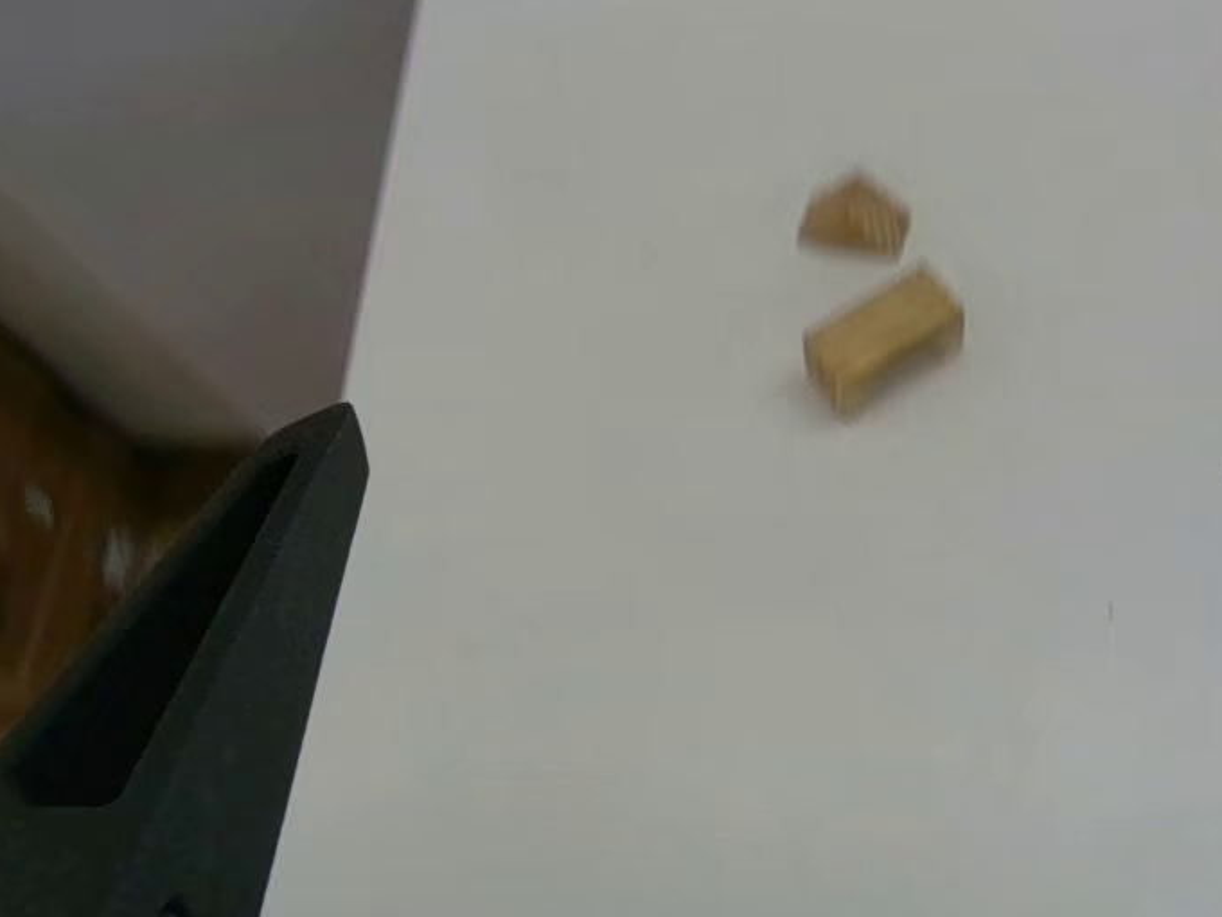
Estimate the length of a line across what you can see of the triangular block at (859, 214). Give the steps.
True size: about 4.5 cm
Endpoints: (808, 206), (907, 222)
Size in pixels = sqrt((907 - 808)^2 + (222 - 206)^2) = 100 px
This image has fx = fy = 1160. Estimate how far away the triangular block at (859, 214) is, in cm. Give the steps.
Distance from the camera = focal length * true size / size in pixels = 1160 * 4.5 / 100 = 52.2 cm
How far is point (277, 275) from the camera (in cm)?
97.6
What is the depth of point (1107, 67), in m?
0.544
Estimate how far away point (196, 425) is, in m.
1.312
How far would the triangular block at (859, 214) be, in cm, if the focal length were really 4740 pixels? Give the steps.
Distance from the camera = focal length * true size / size in pixels = 4740 * 4.5 / 100 = 213.3 cm
